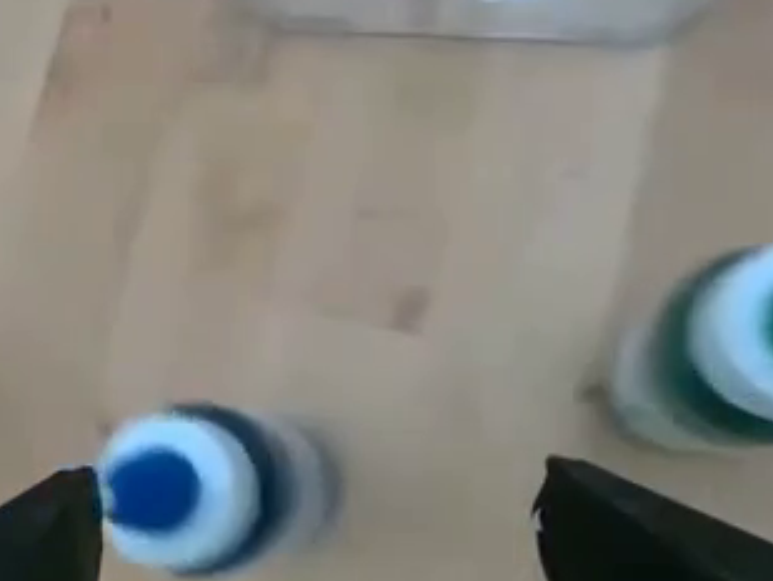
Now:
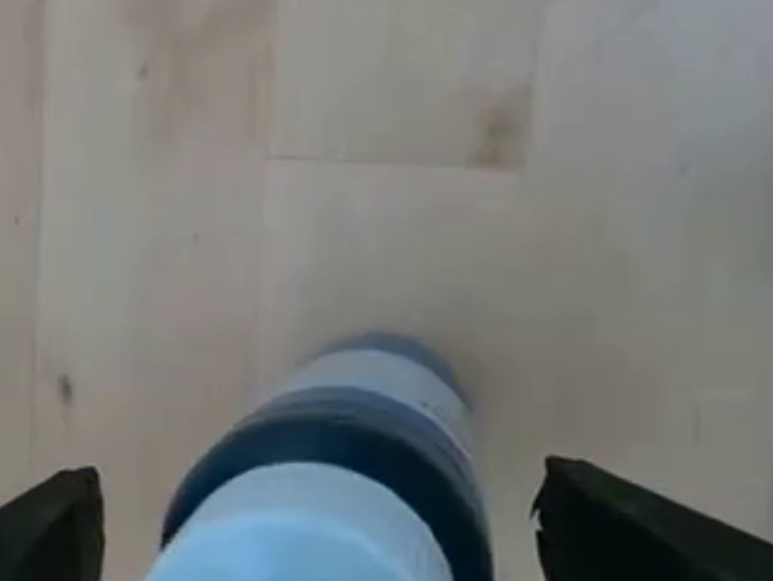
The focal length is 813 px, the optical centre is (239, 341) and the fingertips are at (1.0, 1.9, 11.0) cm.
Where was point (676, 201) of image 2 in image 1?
[511, 370]
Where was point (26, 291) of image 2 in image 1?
[95, 356]
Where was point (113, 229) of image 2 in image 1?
[160, 327]
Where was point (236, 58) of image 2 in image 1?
[257, 237]
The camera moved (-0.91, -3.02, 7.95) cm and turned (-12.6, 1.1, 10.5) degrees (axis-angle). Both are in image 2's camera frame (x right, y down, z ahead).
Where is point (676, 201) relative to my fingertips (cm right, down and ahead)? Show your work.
Same point in image 1: (511, 370)
Lens distortion: small
With the camera's turn undone = (511, 370) rotated by (12.6, -1.1, -10.5) degrees = (484, 141)
Parallax in x = 484 − 676 = -192 px
Pixels from centre = 484 − 239 = 245 px
Depth = (focal length × move right − pixels from centre × move ahead) ÷ parallax = (813 × (-0.91) − 245 × 7.95) ÷ (-192) = (-739.83 − 1947.75) ÷ (-192) = -2687.58 ÷ (-192) = 14.0 cm
Right of the camera = (x − centre x) × depth ÷ focal length = (676 − 239) × 14.0 ÷ 813 = 7.5 cm
Down from the camera = (y − centre y) × depth ÷ focal length = (201 − 341) × 14.0 ÷ 813 = -2.4 cm
Offset = (right, down, depth) − fingertips = (7.5, -2.4, 14.0) − (1.0, 1.9, 11.0) = (6.5, -4.3, 3.0) cm
Between the fingers? no
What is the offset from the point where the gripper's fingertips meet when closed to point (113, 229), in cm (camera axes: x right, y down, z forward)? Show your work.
Same point in image 1: (160, 327)
Lens distortion: small
With the camera's turn undone = (160, 327) rotated by (12.6, -1.1, -10.5) degrees = (124, 162)
Parallax in y = 162 − 229 = -67 px
Pixels from centre = 162 − 341 = -179 px
Depth = (focal length × move down − pixels from centre × move ahead) ÷ parallax = (813 × (-3.02) − (-179) × 7.95) ÷ (-67) = (-2455.26 − (-1423.05)) ÷ (-67) = -1032.21 ÷ (-67) = 15.4 cm
Right of the camera = (x − centre x) × depth ÷ focal length = (113 − 239) × 15.4 ÷ 813 = -2.4 cm
Down from the camera = (y − centre y) × depth ÷ focal length = (229 − 341) × 15.4 ÷ 813 = -2.1 cm
Offset = (right, down, depth) − fingertips = (-2.4, -2.1, 15.4) − (1.0, 1.9, 11.0) = (-3.4, -4.0, 4.4) cm
Between the fingers? no
